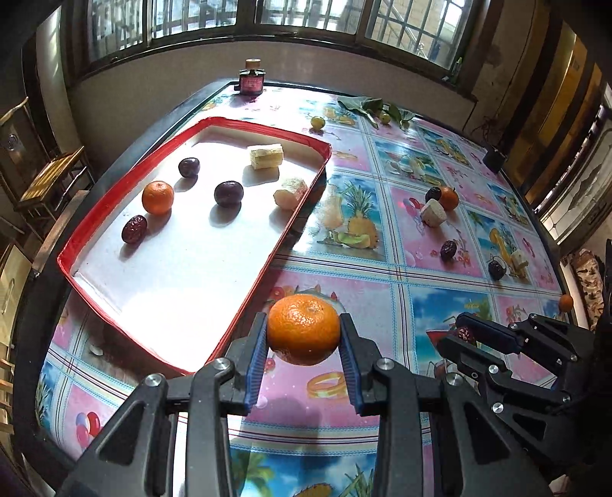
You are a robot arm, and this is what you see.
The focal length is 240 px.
<question>Comparing the mandarin located at (302, 323) with the red-rimmed white tray located at (177, 292), is it an error to call the mandarin located at (302, 323) the smaller one?</question>
<answer>No.</answer>
<question>If only a small patch of counter is free, is the red-rimmed white tray located at (177, 292) the better one to put there rather than the mandarin located at (302, 323)?</question>
<answer>No.</answer>
<question>To turn away from the red-rimmed white tray located at (177, 292), should the wrist camera pan right or left?</question>
<answer>Right.</answer>
